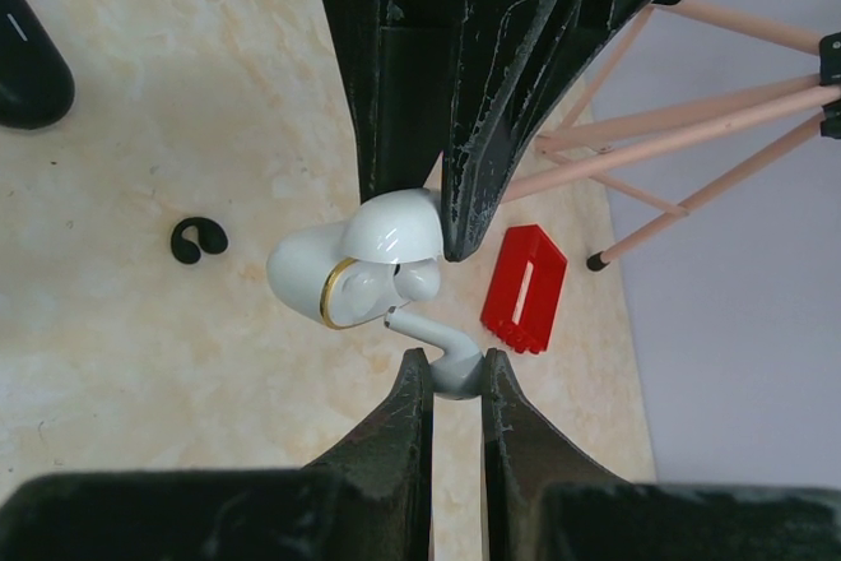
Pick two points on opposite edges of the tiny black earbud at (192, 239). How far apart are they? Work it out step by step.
True size ≈ 2.6 cm
Edge pixels: (171, 248), (222, 228)
Size in pixels = √((222 − 171)² + (248 − 228)²) = 55 px
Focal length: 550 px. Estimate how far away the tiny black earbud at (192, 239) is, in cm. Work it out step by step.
Distance = focal length × true size / size in pixels = 550 × 2.6 / 55 = 26.0 cm
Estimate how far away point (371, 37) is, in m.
0.134
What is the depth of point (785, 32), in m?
0.391
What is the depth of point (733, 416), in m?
0.714
